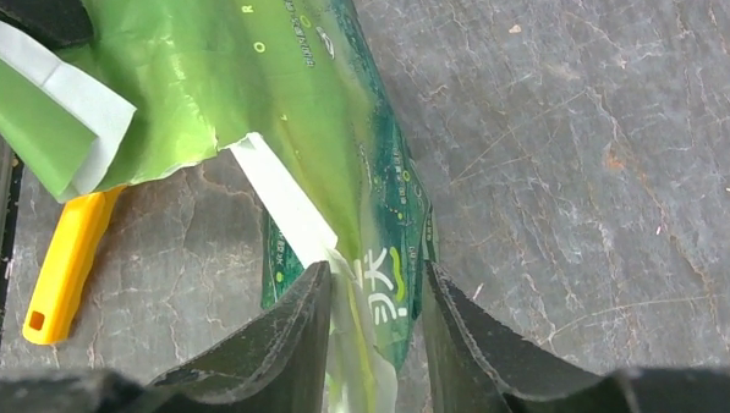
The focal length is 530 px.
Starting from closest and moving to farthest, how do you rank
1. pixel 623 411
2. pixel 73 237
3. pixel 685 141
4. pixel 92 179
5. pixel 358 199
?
pixel 623 411, pixel 92 179, pixel 358 199, pixel 73 237, pixel 685 141

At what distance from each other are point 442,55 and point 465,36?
0.99 inches

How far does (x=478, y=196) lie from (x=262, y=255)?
0.526ft

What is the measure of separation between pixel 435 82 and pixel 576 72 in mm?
109

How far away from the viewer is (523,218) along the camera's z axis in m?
0.374

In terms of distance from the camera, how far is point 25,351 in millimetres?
366

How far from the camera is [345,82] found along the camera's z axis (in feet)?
0.688

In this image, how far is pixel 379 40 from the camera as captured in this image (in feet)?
1.350

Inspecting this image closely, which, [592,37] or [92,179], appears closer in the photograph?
[92,179]

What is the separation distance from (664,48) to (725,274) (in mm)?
178

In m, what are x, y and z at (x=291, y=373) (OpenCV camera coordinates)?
(-0.011, 0.025, 0.078)

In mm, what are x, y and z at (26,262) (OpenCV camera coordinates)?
(-241, 40, 381)

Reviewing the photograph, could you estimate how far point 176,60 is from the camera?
5.79 inches

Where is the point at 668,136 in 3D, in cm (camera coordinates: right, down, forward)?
(22.7, -5.3, 38.4)

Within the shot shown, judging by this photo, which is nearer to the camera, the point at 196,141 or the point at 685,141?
the point at 196,141

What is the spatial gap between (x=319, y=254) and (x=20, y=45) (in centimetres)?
9.0

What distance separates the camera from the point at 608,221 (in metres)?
0.371

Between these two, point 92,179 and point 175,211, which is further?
point 175,211

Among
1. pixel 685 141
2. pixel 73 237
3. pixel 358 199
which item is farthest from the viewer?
pixel 685 141

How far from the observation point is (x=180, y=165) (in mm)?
150

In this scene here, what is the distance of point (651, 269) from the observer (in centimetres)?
36.1

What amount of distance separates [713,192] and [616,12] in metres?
0.158

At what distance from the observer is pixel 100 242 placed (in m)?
0.382
